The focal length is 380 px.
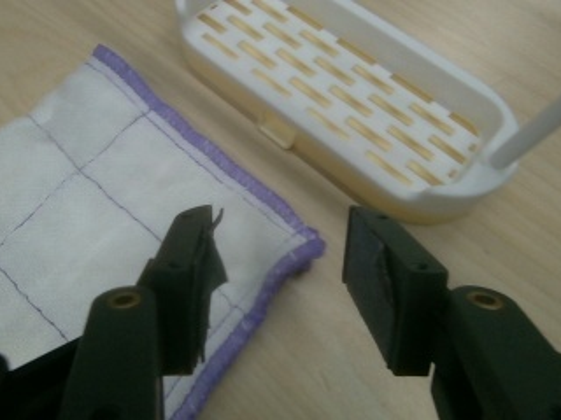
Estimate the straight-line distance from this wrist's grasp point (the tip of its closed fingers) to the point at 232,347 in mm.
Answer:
50

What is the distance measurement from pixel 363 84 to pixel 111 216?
0.410ft

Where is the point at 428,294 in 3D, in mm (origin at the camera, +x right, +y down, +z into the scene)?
(27, 15, 72)

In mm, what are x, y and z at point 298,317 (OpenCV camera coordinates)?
(6, 40, 144)

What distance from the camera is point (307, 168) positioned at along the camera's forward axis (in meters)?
0.170

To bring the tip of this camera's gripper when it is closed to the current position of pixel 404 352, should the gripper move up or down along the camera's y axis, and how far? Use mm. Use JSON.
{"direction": "down", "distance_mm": 21}

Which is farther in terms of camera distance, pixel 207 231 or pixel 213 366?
pixel 213 366

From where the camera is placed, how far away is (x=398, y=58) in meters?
0.178

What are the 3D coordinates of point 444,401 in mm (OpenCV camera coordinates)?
(29, 34, 70)

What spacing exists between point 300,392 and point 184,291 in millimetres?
84

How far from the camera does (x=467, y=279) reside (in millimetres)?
158

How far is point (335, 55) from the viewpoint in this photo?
182 millimetres

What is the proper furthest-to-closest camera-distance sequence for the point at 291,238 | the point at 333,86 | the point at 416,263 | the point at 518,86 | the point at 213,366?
the point at 518,86
the point at 333,86
the point at 291,238
the point at 213,366
the point at 416,263

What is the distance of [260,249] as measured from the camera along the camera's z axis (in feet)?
0.489

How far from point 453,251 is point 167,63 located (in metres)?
0.157

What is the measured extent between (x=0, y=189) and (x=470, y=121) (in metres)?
0.204

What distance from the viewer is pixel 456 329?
0.065m

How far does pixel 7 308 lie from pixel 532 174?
0.226m

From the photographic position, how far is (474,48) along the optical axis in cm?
21.1

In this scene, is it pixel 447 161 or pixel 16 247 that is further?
pixel 447 161

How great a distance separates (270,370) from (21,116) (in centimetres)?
15.5

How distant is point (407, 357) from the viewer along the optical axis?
2.97 inches

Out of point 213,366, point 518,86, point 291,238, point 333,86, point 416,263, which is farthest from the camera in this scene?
point 518,86

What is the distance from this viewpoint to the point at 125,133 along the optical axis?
0.545 feet

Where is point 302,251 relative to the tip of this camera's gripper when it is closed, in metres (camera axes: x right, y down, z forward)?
(0.010, 0.009, 0.036)

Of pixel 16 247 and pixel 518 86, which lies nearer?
pixel 16 247

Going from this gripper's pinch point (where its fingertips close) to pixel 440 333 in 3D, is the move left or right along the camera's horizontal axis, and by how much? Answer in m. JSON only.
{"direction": "right", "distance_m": 0.031}
